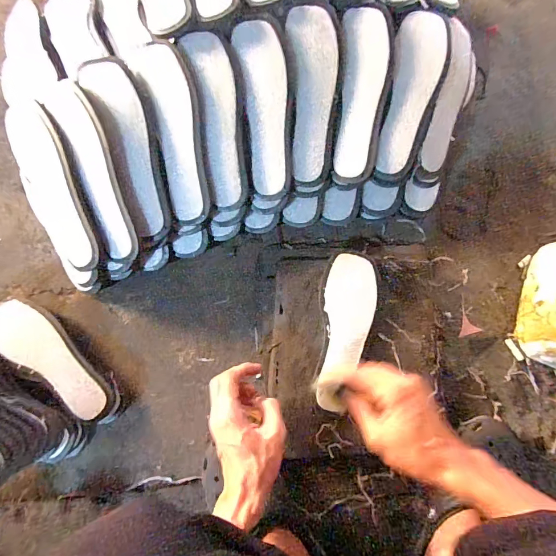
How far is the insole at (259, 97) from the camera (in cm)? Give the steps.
Edges: (253, 20), (281, 196)
Physical span ≈ 25.2 cm
Span in the image = √((281 − 253)² + (196 − 20)²) = 178 px
Focal length ≈ 360 px
Depth = focal length × physical span / span in the image = 360 × 25.2 / 178 = 51.0 cm
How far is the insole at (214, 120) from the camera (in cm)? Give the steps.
Edges: (198, 31), (238, 206)
Physical span ≈ 25.1 cm
Span in the image = √((238 − 198)² + (206 − 31)²) = 180 px
Depth = focal length × physical span / span in the image = 360 × 25.1 / 180 = 50.2 cm
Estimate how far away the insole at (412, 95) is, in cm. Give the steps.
Edges: (427, 11), (401, 177)
Physical span ≈ 24.1 cm
Span in the image = √((427 − 401)² + (177 − 11)²) = 168 px
Depth = focal length × physical span / span in the image = 360 × 24.1 / 168 = 51.6 cm
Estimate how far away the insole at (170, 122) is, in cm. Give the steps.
Edges: (146, 44), (201, 223)
Physical span ≈ 26.0 cm
Span in the image = √((201 − 146)² + (223 − 44)²) = 187 px
Depth = focal length × physical span / span in the image = 360 × 26.0 / 187 = 50.1 cm
